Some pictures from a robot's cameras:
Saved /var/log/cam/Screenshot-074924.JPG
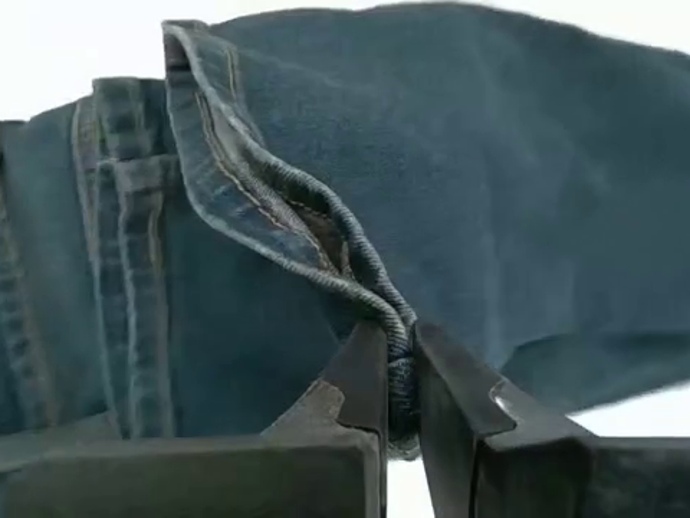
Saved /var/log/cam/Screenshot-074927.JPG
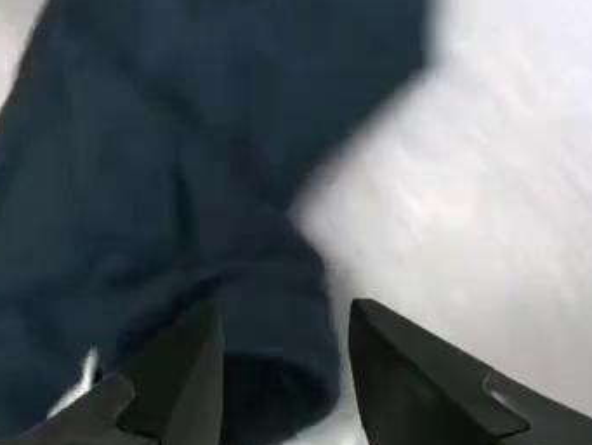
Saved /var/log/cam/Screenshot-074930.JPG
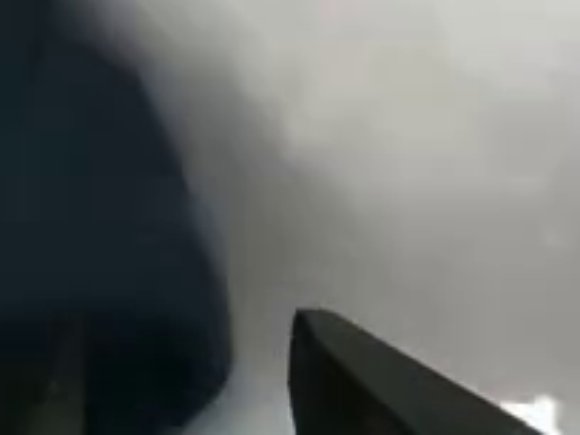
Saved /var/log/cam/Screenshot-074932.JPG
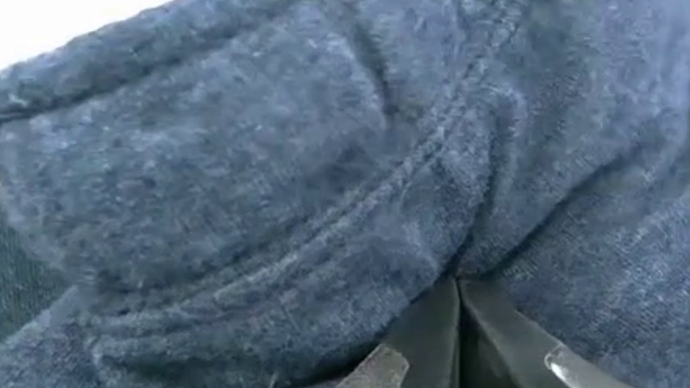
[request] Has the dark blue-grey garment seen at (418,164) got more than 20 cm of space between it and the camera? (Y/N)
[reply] N
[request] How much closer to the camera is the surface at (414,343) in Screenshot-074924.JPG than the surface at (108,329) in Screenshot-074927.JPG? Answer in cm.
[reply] 12.4 cm
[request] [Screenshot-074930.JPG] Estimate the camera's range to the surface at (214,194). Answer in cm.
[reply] 16.1 cm
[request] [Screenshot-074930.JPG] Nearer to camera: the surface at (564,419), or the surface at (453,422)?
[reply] the surface at (453,422)
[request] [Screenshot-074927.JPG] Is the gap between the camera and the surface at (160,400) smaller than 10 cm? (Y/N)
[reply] Y
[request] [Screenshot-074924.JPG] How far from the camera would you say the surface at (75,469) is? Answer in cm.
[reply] 3.6 cm
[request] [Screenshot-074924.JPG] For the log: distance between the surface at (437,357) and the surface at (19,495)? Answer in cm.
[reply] 6.2 cm
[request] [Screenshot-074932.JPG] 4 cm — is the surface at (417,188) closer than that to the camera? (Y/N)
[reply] N
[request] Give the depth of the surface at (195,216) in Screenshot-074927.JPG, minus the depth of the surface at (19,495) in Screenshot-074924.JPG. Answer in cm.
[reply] 17.7 cm
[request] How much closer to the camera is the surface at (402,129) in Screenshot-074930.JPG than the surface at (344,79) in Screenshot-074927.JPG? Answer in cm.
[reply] 7.7 cm
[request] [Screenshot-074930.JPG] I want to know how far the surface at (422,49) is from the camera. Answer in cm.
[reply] 14.7 cm
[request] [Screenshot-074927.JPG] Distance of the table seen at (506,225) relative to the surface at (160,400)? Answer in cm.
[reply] 16.5 cm
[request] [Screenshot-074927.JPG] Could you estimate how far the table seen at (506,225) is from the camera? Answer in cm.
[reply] 20.3 cm
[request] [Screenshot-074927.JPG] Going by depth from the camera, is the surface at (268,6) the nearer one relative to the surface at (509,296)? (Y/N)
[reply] N
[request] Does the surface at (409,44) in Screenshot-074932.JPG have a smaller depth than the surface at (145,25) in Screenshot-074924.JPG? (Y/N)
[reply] Y
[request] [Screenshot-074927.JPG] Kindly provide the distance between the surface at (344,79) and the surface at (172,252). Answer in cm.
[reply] 9.6 cm
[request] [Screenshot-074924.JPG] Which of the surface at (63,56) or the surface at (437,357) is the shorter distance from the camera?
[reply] the surface at (437,357)
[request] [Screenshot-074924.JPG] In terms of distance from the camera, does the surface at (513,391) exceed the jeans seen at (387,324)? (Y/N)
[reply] N
